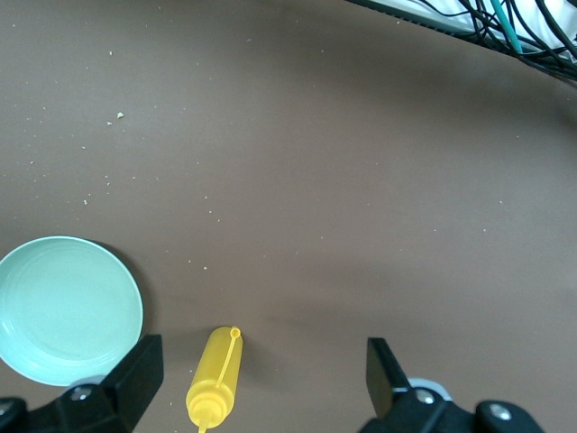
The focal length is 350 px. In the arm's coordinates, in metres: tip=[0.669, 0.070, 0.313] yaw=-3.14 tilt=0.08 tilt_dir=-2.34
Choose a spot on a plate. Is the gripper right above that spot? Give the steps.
Plate: at (70, 302)
Spot straight below the gripper: (268, 248)
Gap right in the image: about -0.265 m
Gap up in the image: about -0.069 m
Image right, in the arm's axes = (cos(yaw), sin(yaw)) = (cos(-3.14), sin(-3.14)) = (-1.000, -0.002)
Image up, in the arm's axes = (-sin(yaw), cos(yaw)) = (0.002, -1.000)
Move = gap right * image right + gap up * image up = -0.265 * (-1.000, -0.002) + (-0.069) * (0.002, -1.000) = (0.265, 0.070) m
New position = tip + move = (0.669, 0.070) + (0.265, 0.070) = (0.934, 0.140) m
Distance to move = sqrt(0.265^2 + 0.070^2) = 0.274 m
Lined up (within 0.02 m)? 0.274 >= 0.02, so no
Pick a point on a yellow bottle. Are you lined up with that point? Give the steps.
Yellow bottle: at (213, 387)
Spot straight below the gripper: (268, 248)
Gap right in the image: about -0.056 m
Gap up in the image: about -0.118 m
Image right, in the arm's axes = (cos(yaw), sin(yaw)) = (cos(-3.14), sin(-3.14)) = (-1.000, -0.002)
Image up, in the arm's axes = (-sin(yaw), cos(yaw)) = (0.002, -1.000)
Move = gap right * image right + gap up * image up = -0.056 * (-1.000, -0.002) + (-0.118) * (0.002, -1.000) = (0.056, 0.118) m
New position = tip + move = (0.669, 0.070) + (0.056, 0.118) = (0.725, 0.188) m
Distance to move = sqrt(0.056^2 + 0.118^2) = 0.131 m
Lined up (within 0.02 m)? 0.131 >= 0.02, so no
